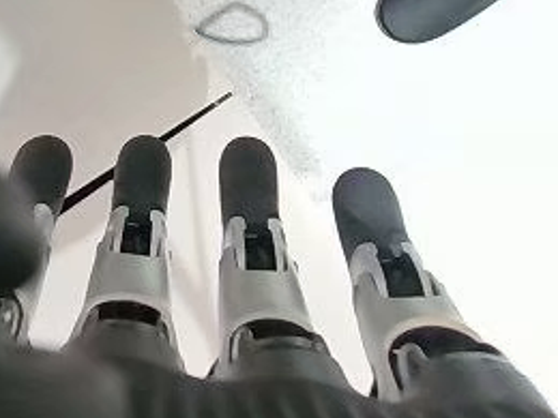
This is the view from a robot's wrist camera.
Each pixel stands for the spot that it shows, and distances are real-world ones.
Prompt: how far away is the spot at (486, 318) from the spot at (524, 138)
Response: Roughly 17.2 centimetres

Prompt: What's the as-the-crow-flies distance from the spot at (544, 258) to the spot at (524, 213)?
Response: Roughly 4.5 centimetres

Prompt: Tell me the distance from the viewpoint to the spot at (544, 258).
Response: Roughly 64.8 centimetres

